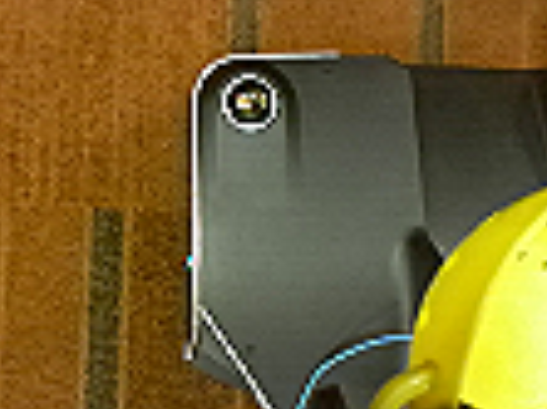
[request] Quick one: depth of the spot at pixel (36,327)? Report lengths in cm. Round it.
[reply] 68 cm
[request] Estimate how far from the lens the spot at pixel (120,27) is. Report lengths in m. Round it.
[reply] 0.71 m
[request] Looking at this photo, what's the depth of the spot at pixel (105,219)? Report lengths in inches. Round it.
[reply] 28 in
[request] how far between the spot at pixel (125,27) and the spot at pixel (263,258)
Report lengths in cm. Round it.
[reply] 48 cm
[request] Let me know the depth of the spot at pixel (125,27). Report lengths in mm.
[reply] 713 mm
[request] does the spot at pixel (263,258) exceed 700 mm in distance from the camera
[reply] No
